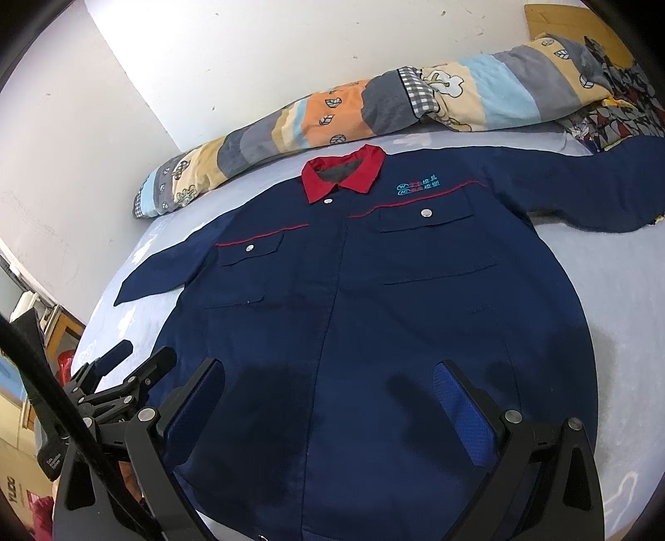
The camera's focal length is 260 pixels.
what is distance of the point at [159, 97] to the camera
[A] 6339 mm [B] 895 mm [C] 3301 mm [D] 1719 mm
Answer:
[B]
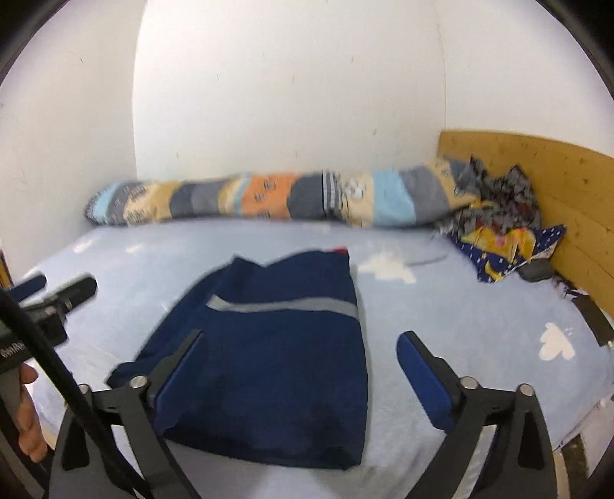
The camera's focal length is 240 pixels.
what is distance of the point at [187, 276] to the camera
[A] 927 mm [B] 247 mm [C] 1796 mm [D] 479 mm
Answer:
[D]
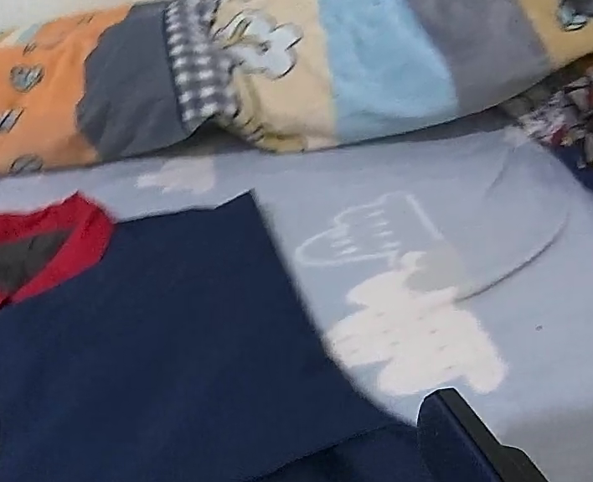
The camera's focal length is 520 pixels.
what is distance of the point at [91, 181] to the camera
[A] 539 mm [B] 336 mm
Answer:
[A]
